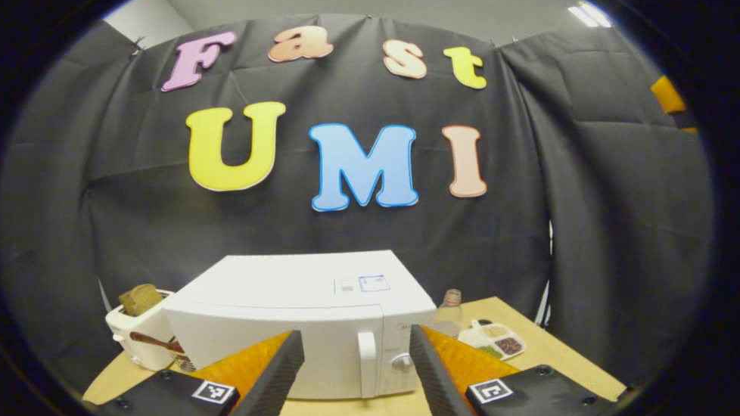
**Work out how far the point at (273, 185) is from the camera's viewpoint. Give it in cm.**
73.6 centimeters

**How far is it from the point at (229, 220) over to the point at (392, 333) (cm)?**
64.7 centimeters

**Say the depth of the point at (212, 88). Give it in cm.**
66.0 centimeters

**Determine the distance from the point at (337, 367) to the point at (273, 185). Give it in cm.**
62.9 centimeters

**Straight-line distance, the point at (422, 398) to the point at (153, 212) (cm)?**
99.6 centimeters

